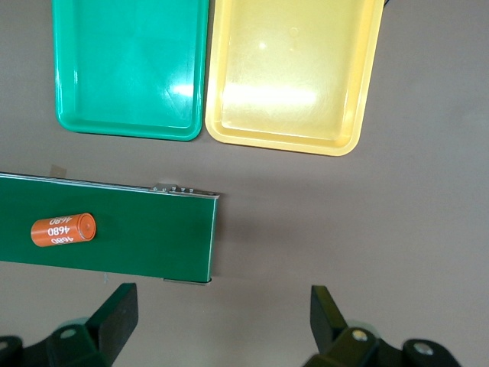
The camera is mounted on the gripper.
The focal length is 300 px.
1. Quick one: the orange cylinder relative to the gripper fingertips, in centimetres, axes x right, y up, z backward?
(-26.9, -1.0, -30.0)
